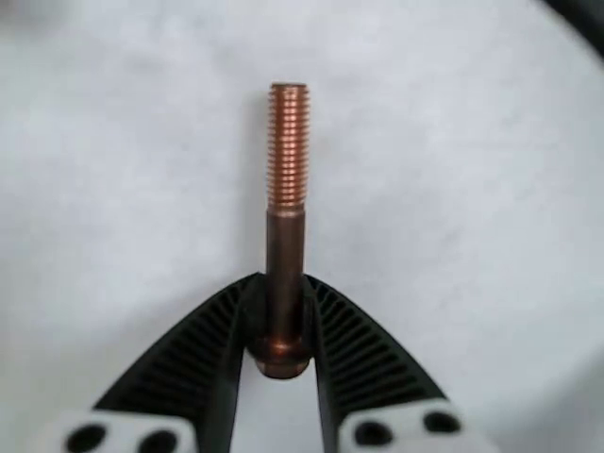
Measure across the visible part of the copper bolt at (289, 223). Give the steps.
Physical size ≈ 7.9 cm
Opposite edges: (282, 378), (296, 84)
Apparent size = √((296 − 282)² + (378 − 84)²) = 294 px
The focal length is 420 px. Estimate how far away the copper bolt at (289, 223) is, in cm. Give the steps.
Depth = focal length × physical size / apparent size = 420 × 7.9 / 294 = 11.3 cm
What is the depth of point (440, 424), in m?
0.08
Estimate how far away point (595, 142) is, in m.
0.15
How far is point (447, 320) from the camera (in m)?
0.17
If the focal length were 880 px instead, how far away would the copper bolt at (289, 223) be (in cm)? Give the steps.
Depth = focal length × physical size / apparent size = 880 × 7.9 / 294 = 23.6 cm
